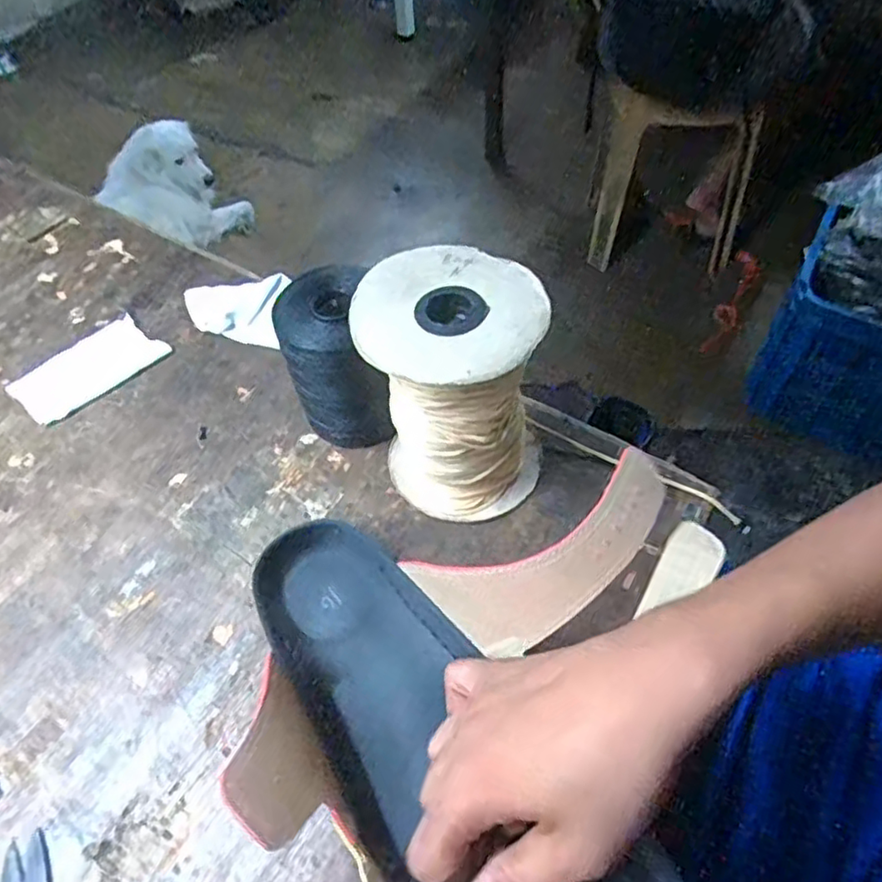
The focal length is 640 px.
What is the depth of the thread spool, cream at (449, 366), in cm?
39.4
